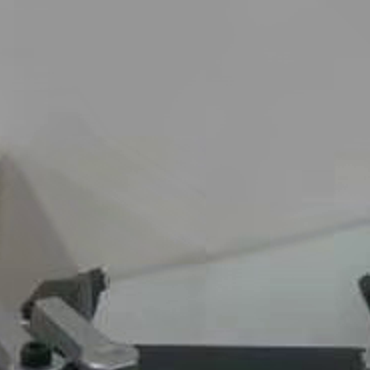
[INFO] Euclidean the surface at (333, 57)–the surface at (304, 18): 5.2 cm
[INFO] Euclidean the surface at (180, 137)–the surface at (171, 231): 12.1 cm
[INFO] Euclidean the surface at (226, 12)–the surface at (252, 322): 32.8 cm
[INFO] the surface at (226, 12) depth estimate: 71.0 cm
